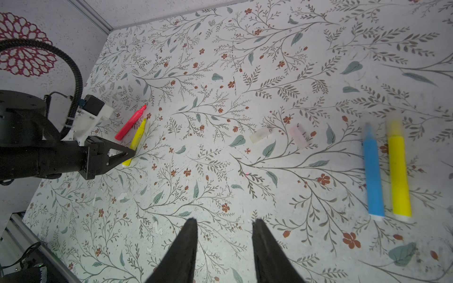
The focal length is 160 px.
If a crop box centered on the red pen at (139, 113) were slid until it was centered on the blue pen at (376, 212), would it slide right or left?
Right
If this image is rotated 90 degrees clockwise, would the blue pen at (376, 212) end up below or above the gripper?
Below
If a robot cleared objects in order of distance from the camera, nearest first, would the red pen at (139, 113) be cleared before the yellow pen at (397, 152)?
No
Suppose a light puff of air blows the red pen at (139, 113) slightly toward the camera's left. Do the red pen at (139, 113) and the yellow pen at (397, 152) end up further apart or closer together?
Further apart
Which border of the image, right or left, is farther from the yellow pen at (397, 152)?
Left
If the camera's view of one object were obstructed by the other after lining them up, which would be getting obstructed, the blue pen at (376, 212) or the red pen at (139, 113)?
The red pen
